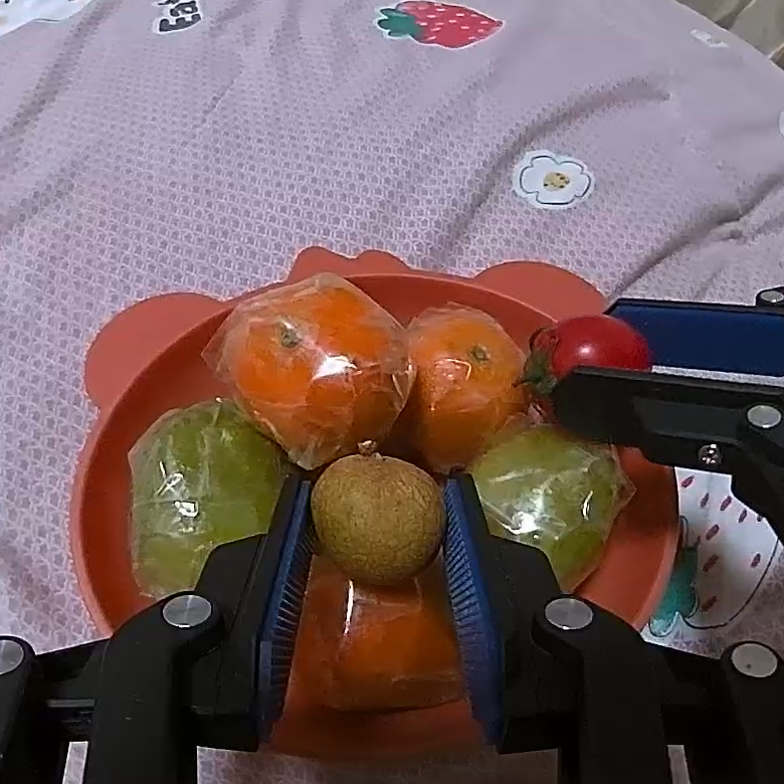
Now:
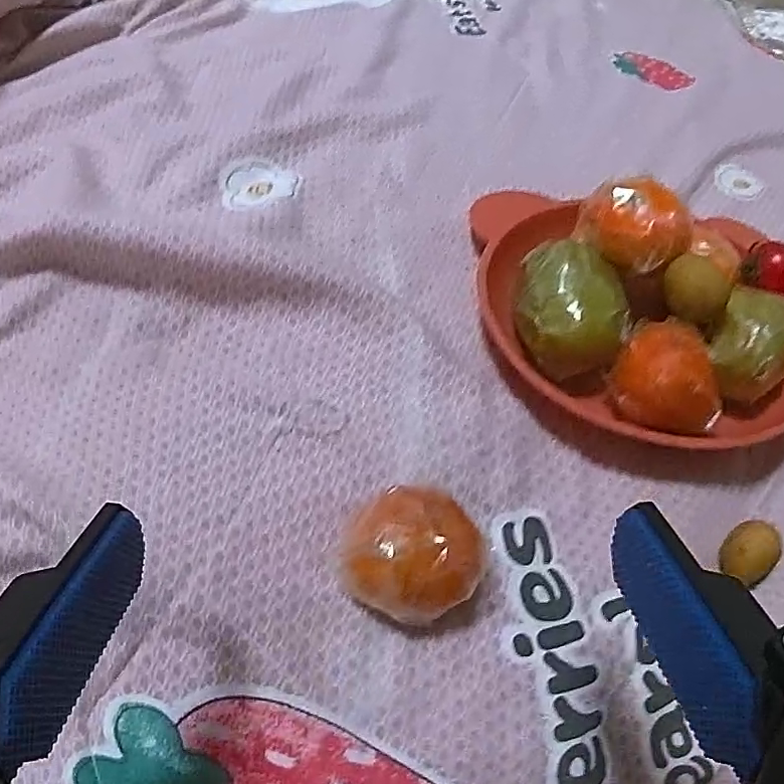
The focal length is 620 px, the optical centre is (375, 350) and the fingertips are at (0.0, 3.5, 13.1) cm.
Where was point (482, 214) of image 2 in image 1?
[99, 359]
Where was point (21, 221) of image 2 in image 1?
out of view
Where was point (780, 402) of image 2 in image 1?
[601, 596]
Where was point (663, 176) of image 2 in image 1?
[418, 205]
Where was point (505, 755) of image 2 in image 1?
out of view
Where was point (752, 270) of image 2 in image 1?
[539, 383]
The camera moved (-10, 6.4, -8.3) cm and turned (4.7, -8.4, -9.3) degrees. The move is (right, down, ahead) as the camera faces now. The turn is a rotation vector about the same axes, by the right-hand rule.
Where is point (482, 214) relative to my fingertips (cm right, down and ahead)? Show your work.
In image 1: (99, 359)
Lens distortion: significant, but it mostly cancels in the depth
With the camera's turn undone = (99, 359) rotated by (-4.7, 8.4, 9.3) degrees = (199, 373)
Parallax in x = 199 − 482 = -283 px
Pixels from centre = 199 − 375 = -176 px
Depth = (focal length × move right − pixels from centre × move ahead) / parallax = (620 × (-10) − (-176) × (-8.3)) / (-283) = (-6200 − 1460.8) / (-283) = -7660.8 / (-283) = 27.1 cm
Right of the camera ≈ 4.8 cm
Down from the camera ≈ -6.1 cm
From the fingertips = (right, down, depth) − fingertips = (4.8, -6.1, 27.1) − (0.0, 3.5, 13.1) = (4.8, -9.6, 14.0) cm
Would the fingertips close on that exact spot? no
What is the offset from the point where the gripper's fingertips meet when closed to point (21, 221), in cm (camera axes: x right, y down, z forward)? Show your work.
In image 1: out of view, so can't triangulate
Depth by eye ≈ 21.2 cm
Right of the camera ≈ -13.9 cm
Down from the camera ≈ -5.1 cm
From the fingertips = (right, down, depth) − fingertips = (-13.9, -5.1, 21.2) − (0.0, 3.5, 13.1) = (-13.9, -8.6, 8.1) cm
Would the fingertips close on that exact spot? no
